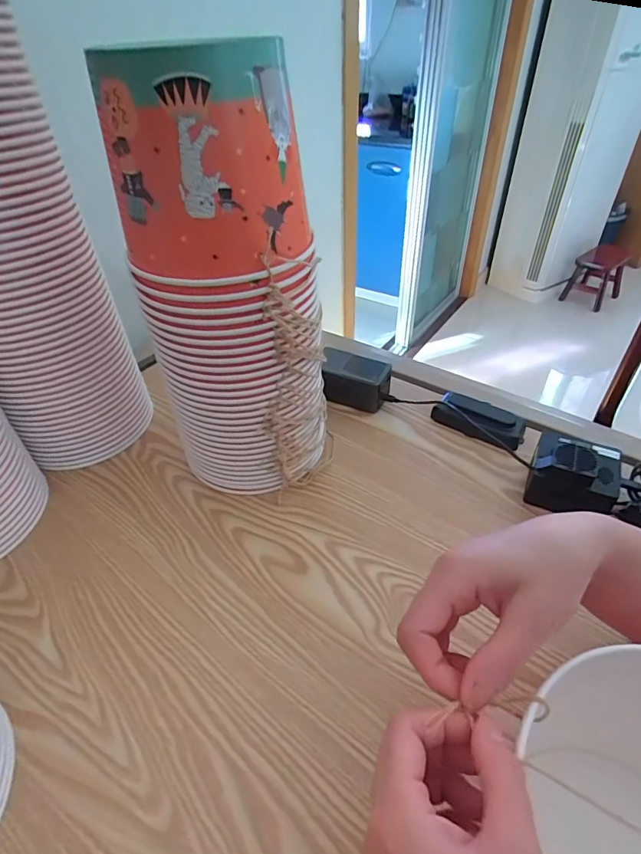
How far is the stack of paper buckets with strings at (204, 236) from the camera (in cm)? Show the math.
Edge pixels: (184, 43), (253, 493)
True size ~ 41.0 cm
Size in pixels = sqrt((253 - 184)**2 + (493 - 43)**2) = 455 px
Focal length ~ 450 px
Depth = focal length * true size / size in pixels = 450 * 41.0 / 455 = 40.5 cm
